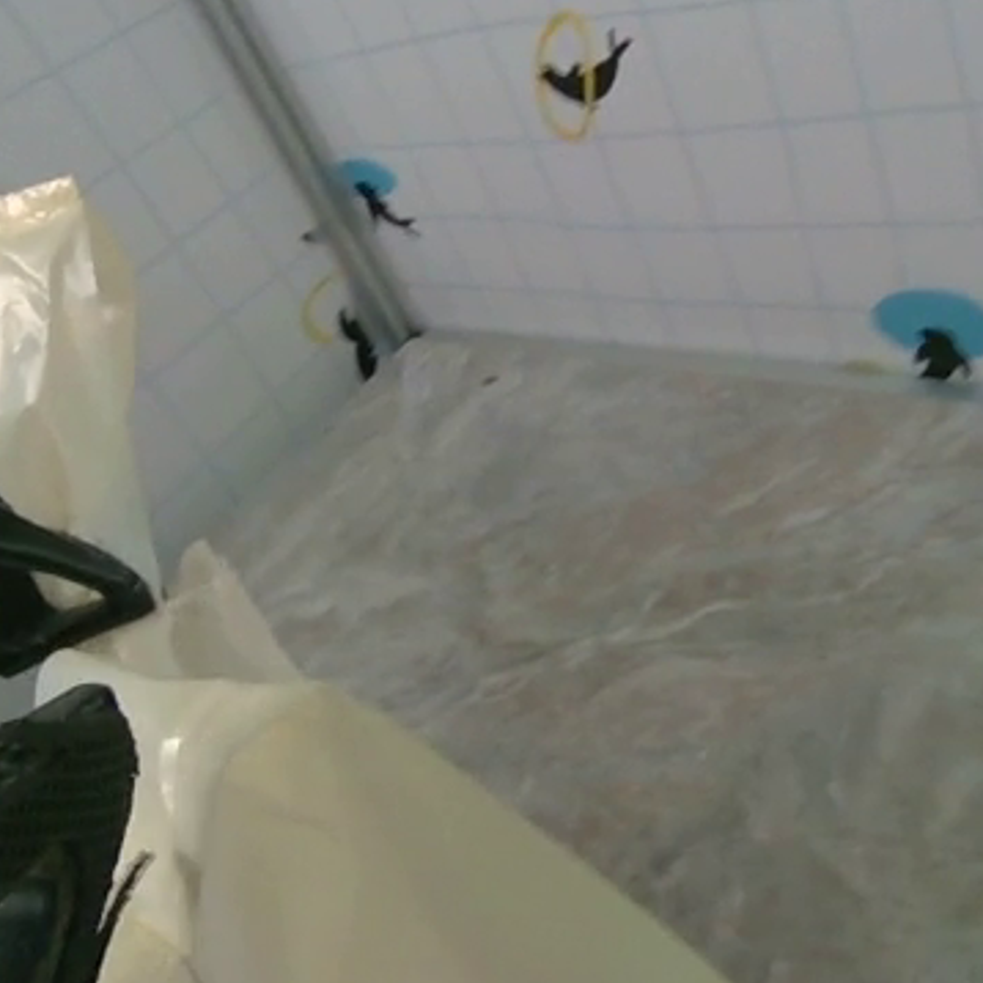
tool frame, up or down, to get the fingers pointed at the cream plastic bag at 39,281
You'd move down.
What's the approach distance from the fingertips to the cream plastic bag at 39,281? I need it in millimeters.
Roughly 202 mm ahead of the tips.
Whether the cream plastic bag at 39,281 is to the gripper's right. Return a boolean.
False
